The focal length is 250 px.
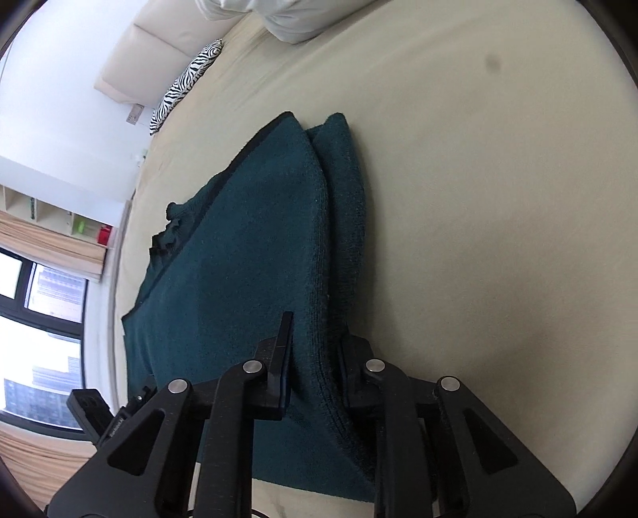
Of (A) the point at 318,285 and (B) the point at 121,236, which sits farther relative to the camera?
(B) the point at 121,236

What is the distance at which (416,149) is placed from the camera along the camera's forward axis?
111 mm

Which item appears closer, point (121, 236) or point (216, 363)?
point (216, 363)

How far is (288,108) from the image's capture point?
198 millimetres

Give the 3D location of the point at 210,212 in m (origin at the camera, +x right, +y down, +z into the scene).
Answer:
(-0.097, -0.043, 0.221)

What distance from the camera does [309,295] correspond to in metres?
0.110

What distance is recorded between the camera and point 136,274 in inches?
15.37

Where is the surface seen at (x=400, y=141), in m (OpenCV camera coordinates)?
(0.048, -0.064, 0.119)

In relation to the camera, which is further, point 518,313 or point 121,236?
point 121,236

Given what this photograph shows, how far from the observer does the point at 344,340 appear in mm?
97

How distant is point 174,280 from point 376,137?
0.778 ft

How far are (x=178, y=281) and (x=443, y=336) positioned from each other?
24.0 centimetres

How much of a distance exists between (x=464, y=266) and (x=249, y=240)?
135mm

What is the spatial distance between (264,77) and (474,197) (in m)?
0.315

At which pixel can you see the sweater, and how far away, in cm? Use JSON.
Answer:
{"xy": [256, 246], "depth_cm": 16.3}

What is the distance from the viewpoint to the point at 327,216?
128 mm

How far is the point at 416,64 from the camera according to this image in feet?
0.393

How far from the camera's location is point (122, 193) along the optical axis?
5.060ft
